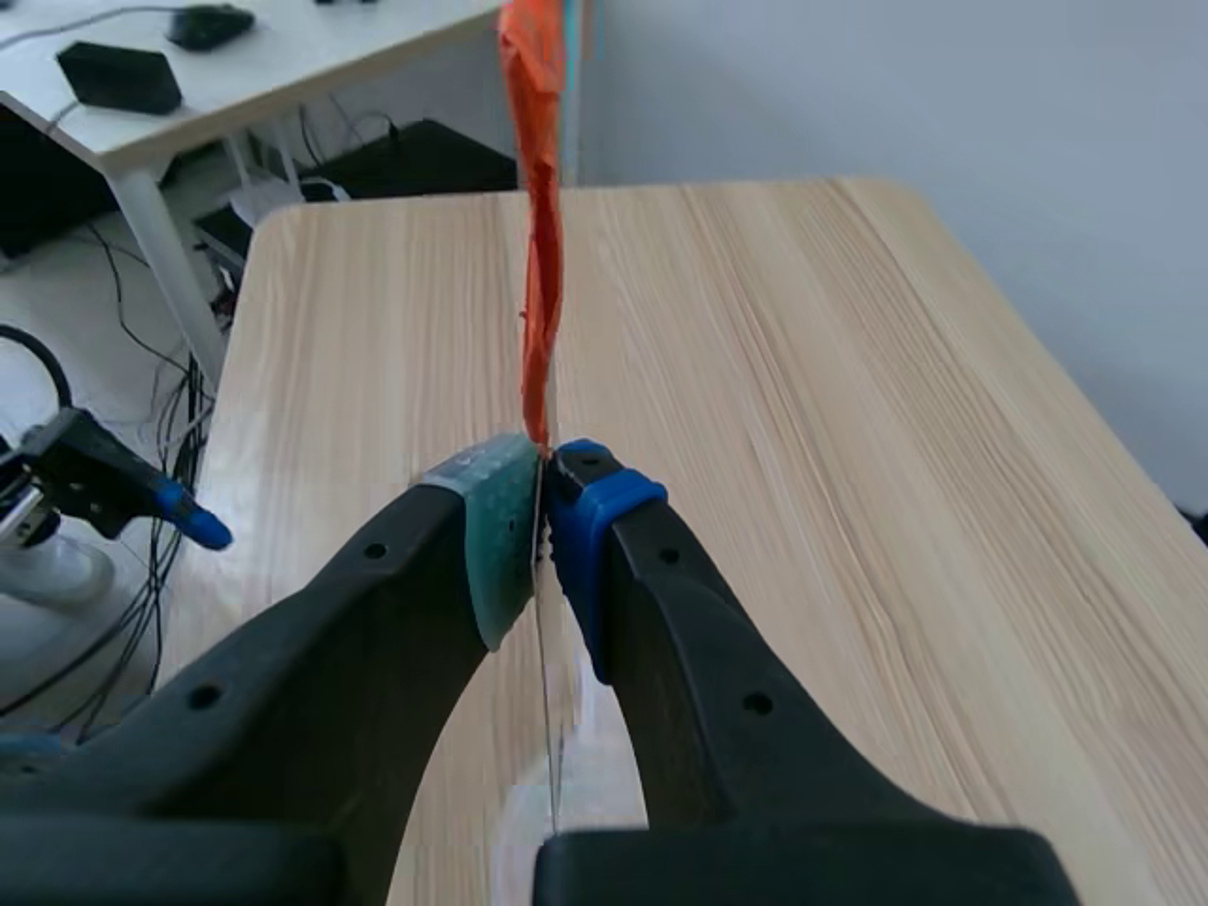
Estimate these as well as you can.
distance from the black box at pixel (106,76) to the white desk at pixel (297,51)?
204 millimetres
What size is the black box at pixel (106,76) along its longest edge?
106 millimetres
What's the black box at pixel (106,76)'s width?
55 millimetres
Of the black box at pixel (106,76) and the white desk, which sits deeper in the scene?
The white desk
